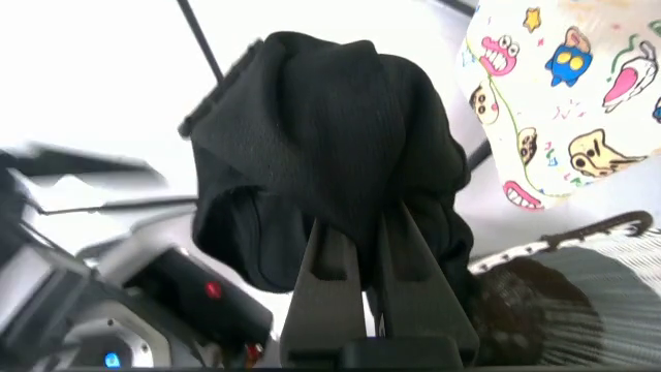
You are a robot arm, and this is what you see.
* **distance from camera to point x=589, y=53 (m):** 0.304
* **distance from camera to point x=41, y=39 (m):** 1.122
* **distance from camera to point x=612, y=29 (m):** 0.285
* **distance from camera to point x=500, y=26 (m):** 0.386
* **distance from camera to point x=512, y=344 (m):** 0.826
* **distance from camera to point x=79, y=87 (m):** 1.069
